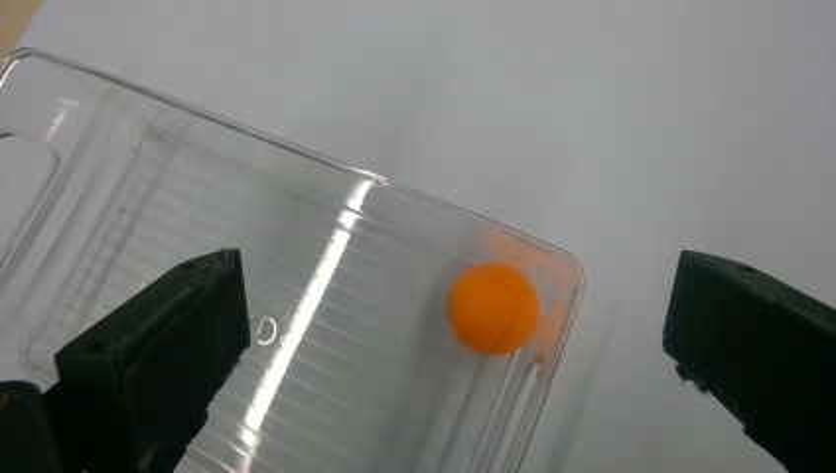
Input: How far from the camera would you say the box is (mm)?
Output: Approximately 244 mm
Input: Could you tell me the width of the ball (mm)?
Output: Approximately 39 mm
